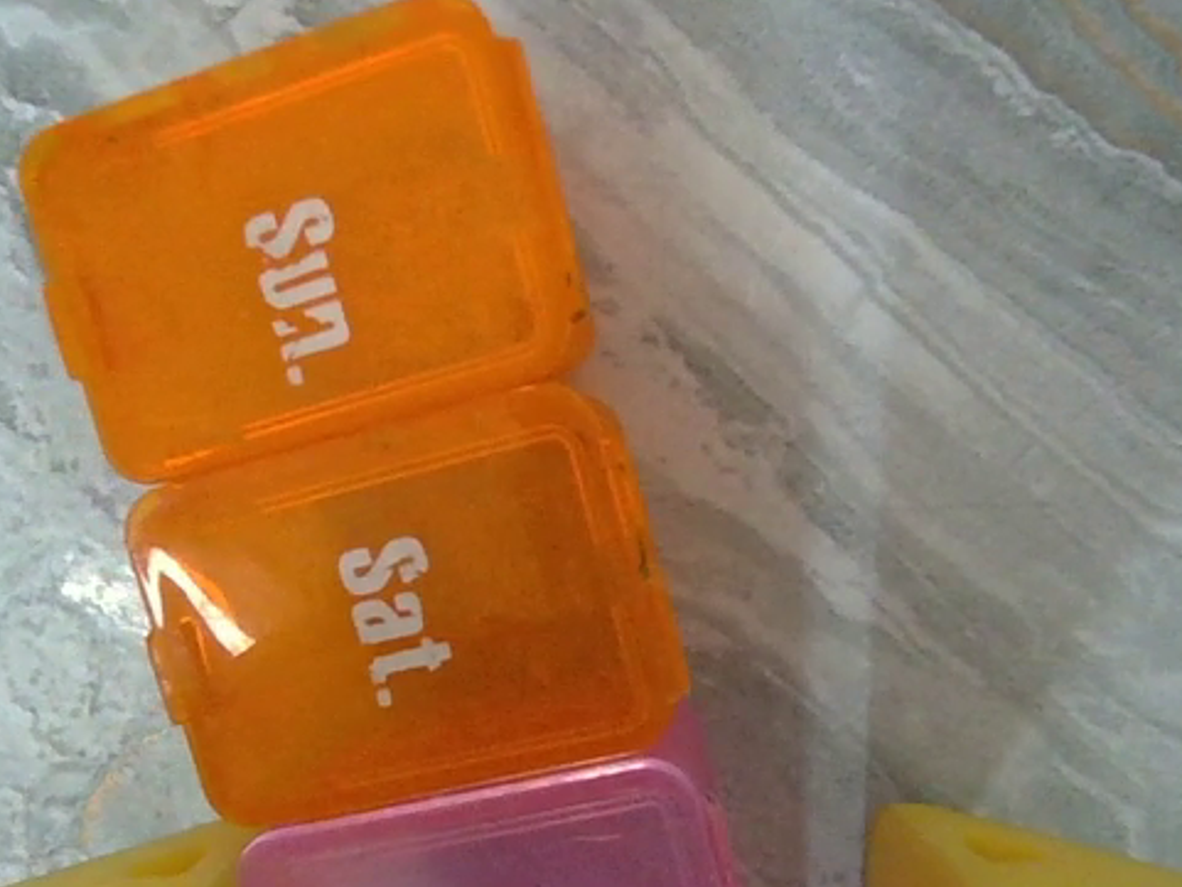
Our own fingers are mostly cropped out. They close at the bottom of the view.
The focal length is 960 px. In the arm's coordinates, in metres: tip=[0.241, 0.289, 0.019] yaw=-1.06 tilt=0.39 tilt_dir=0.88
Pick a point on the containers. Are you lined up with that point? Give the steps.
Containers: pixel (399, 539)
Spot straight below the gripper: (584, 853)
Gap right in the image ~ -0.010 m
Gap up in the image ~ 0.034 m
Image right, in the arm's axes = (cos(yaw), sin(yaw)) = (cos(-1.06), sin(-1.06)) = (0.489, -0.872)
Image up, in the arm's axes = (-sin(yaw), cos(yaw)) = (0.872, 0.489)
Move = gap right * image right + gap up * image up = -0.010 * (0.489, -0.872) + 0.034 * (0.872, 0.489) = (0.025, 0.025) m
Target = tip + move = (0.241, 0.289) + (0.025, 0.025) = (0.266, 0.314) m
Length of the move = sqrt(0.025**2 + 0.025**2) = 0.035 m
Lined up (within 0.02 m)? 0.035 >= 0.02, so no
